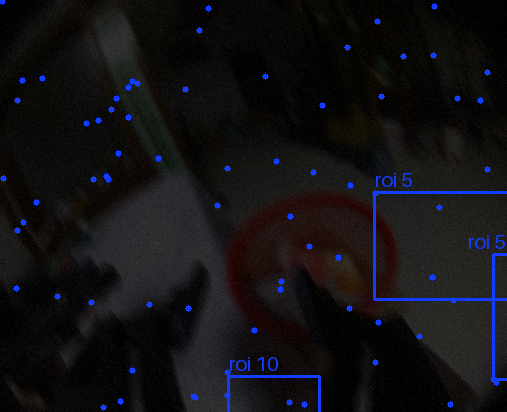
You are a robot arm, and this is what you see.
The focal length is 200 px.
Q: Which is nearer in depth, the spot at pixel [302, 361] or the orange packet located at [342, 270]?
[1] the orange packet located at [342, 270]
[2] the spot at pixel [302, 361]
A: [2]
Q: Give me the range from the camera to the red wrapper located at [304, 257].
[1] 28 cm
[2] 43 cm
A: [1]
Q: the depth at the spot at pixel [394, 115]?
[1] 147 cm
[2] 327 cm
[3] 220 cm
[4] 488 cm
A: [1]
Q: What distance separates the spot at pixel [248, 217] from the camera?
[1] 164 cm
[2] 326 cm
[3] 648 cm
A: [1]
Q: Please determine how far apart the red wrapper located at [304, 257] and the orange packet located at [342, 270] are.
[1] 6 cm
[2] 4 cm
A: [1]
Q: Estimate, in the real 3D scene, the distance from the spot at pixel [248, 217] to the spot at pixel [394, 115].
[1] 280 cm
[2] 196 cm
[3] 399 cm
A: [2]
